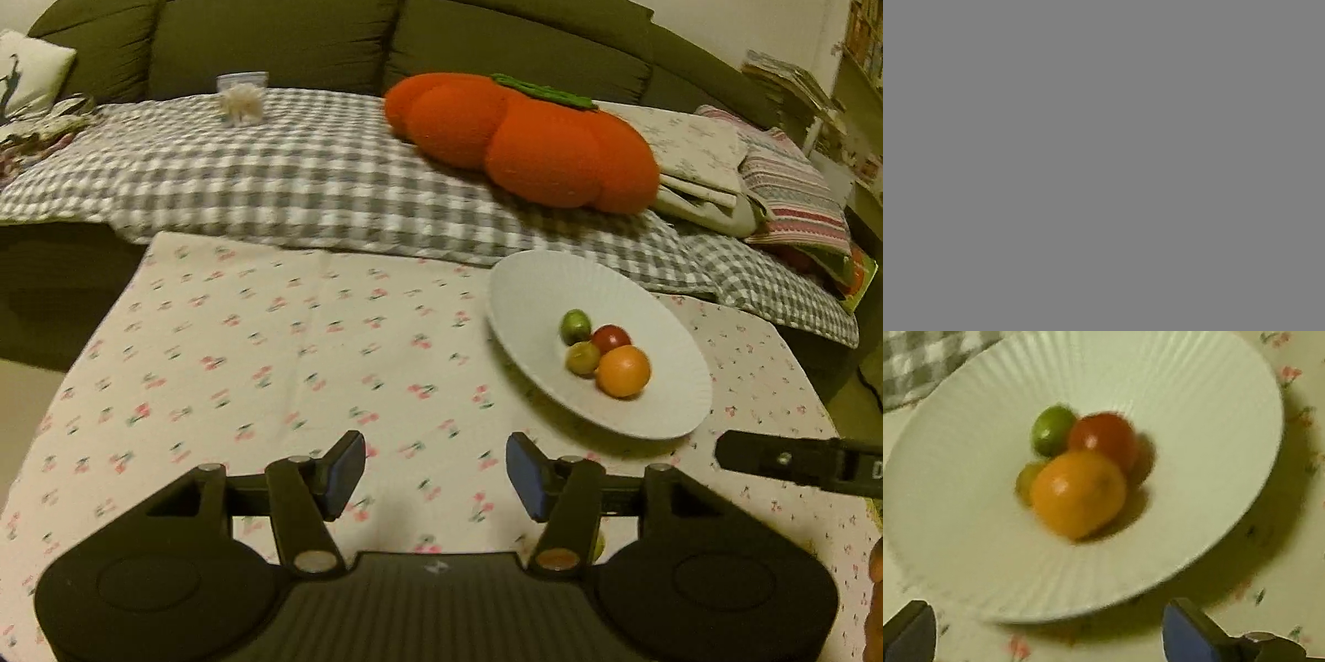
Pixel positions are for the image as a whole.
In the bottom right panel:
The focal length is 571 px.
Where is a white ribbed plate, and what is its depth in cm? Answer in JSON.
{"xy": [972, 557], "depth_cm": 27.0}
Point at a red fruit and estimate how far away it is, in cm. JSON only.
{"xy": [1105, 439], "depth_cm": 27.9}
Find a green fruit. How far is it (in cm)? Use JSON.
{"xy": [1053, 427], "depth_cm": 30.8}
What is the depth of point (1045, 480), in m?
0.260
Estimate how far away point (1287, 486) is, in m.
0.257
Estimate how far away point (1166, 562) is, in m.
0.217
